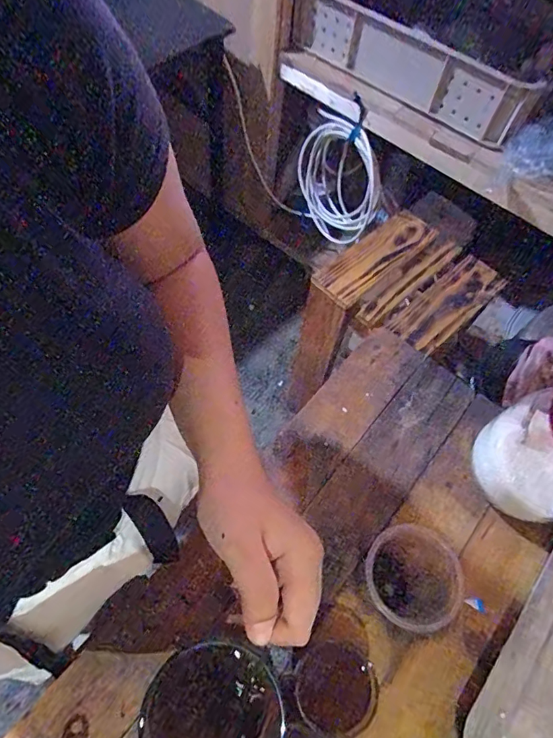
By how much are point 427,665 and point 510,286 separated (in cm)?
107.7

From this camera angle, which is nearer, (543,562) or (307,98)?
(543,562)

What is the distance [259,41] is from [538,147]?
2.201 feet

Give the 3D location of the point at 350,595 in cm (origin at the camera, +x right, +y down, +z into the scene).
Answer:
(8.4, 25.8, 52.5)

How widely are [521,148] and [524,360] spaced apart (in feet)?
1.74

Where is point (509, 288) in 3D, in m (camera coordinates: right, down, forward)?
(0.650, -0.224, 1.289)

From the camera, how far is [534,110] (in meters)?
0.88

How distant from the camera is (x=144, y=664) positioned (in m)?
0.47

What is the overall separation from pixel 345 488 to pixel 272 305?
1.807ft

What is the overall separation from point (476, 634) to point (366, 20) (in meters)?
1.06

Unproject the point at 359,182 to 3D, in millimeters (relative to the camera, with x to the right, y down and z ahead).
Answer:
(211, -471, 1165)

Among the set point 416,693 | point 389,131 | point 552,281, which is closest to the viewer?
point 416,693

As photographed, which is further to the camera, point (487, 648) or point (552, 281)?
point (552, 281)

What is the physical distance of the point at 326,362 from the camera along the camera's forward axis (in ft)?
3.29

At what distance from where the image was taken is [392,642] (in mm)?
509

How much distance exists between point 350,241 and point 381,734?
3.515 feet

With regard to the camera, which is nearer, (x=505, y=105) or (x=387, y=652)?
(x=387, y=652)

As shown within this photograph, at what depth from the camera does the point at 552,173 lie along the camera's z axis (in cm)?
96.3

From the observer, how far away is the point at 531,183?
949 mm

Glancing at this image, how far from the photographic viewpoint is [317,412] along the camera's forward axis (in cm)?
61.5

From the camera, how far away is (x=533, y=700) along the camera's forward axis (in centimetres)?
48.5

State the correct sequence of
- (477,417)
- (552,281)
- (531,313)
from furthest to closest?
(531,313) → (552,281) → (477,417)

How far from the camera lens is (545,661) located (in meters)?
0.50
